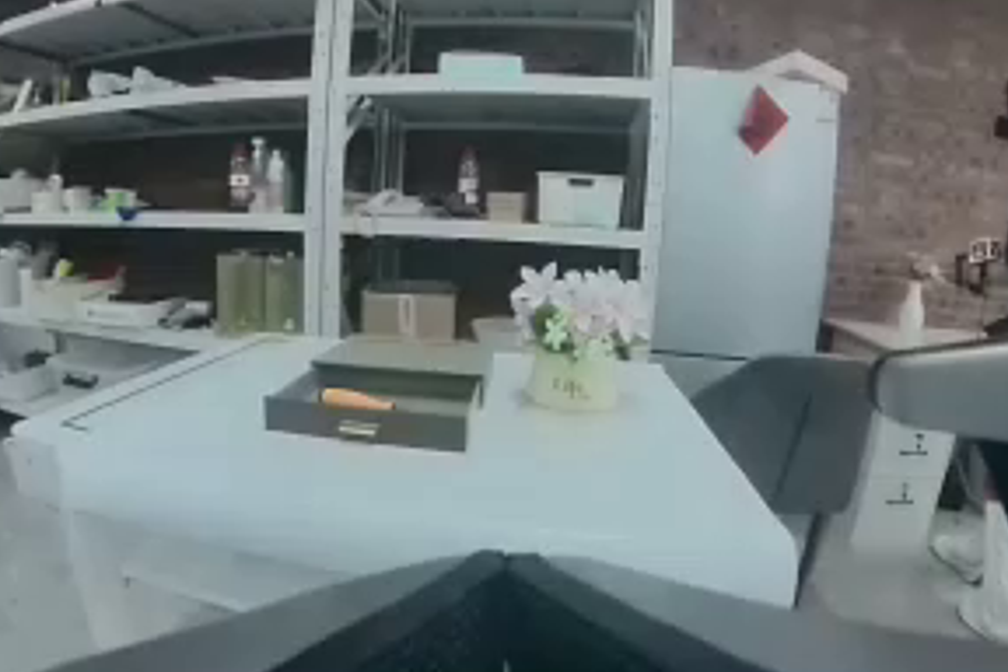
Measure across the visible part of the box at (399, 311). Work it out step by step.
Real size ≈ 27.6 cm
Edges: (362, 311), (453, 311)
Size in the image = 453 - 362 = 91 px
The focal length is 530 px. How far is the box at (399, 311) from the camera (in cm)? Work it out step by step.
Depth = focal length · real size / size in the image = 530 · 27.6 / 91 = 160.7 cm
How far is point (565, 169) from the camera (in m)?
2.061
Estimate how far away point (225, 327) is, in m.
1.693
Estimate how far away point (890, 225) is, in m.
1.911
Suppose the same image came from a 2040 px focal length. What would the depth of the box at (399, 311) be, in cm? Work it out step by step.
Depth = focal length · real size / size in the image = 2040 · 27.6 / 91 = 618.7 cm
